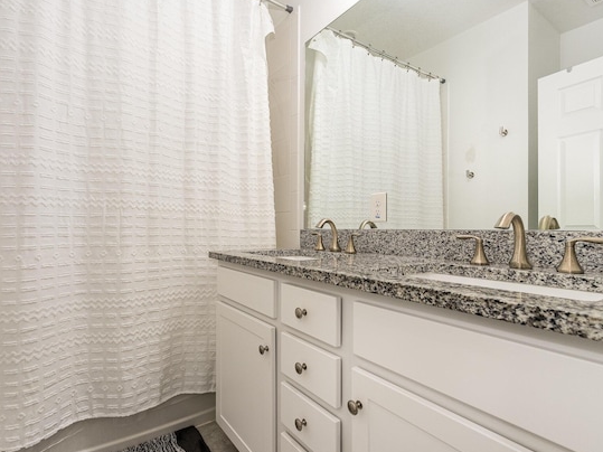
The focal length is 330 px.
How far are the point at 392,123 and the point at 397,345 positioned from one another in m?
0.98

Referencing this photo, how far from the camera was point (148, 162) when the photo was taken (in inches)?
51.7

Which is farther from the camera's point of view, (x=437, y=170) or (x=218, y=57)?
(x=218, y=57)

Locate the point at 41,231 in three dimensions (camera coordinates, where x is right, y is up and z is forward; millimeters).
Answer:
(-888, -17, 1082)

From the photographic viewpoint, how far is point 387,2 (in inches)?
53.0

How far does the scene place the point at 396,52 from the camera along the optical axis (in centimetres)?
134

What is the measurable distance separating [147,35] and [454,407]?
5.18 ft

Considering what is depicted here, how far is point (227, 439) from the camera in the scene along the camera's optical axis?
4.75 ft

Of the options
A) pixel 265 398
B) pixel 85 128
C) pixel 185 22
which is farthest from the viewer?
pixel 185 22

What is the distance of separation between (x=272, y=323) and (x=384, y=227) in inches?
24.8

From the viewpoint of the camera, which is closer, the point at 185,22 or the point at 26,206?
the point at 26,206

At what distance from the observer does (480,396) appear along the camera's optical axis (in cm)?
51

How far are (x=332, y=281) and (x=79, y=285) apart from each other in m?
1.00

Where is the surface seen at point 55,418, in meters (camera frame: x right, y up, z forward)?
(-0.87, -0.68, 1.12)

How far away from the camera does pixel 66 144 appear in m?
1.14

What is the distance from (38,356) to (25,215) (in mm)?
479

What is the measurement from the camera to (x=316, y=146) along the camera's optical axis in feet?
5.43

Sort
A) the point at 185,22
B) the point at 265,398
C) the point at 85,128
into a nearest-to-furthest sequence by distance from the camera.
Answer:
the point at 265,398, the point at 85,128, the point at 185,22

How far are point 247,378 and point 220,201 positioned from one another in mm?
769

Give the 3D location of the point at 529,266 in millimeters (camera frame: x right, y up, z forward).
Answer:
(570, -102, 861)

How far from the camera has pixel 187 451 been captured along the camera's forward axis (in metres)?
1.34

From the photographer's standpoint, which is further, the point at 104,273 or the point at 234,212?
the point at 234,212

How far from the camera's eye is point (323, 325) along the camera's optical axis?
0.78m
